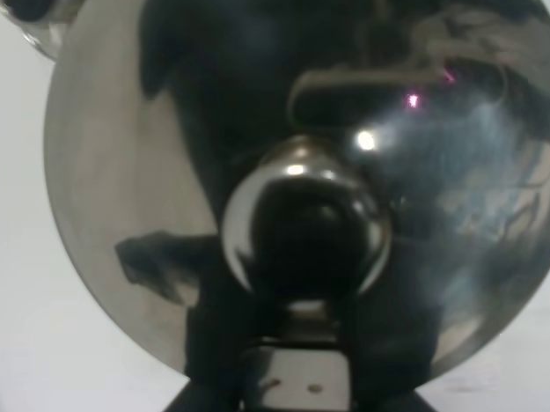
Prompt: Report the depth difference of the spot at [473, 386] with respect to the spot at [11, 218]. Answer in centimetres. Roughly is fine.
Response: -11

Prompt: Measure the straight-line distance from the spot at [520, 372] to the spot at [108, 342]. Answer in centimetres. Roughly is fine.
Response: 27

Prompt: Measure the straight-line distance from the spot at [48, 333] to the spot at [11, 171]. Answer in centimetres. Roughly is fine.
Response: 12

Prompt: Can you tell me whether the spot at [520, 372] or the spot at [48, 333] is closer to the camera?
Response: spot at [520, 372]

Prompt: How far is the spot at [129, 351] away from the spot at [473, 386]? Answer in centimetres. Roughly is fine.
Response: 23

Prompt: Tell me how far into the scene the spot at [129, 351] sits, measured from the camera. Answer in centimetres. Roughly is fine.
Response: 38

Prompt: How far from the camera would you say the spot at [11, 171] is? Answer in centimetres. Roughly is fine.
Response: 38

